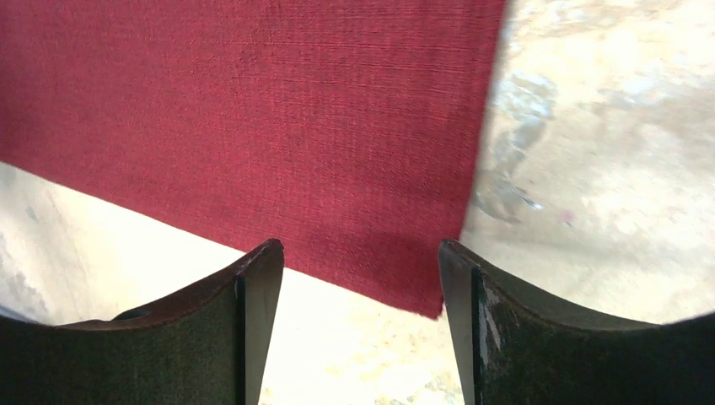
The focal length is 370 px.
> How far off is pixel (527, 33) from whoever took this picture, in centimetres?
I'd estimate 12.2cm.
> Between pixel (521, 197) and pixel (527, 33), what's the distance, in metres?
Estimated: 0.060m.
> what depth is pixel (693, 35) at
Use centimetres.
Somewhere near 10.5cm.
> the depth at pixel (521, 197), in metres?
0.146m from the camera.
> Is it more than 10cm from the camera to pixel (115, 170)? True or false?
true
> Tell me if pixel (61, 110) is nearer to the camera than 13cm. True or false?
false
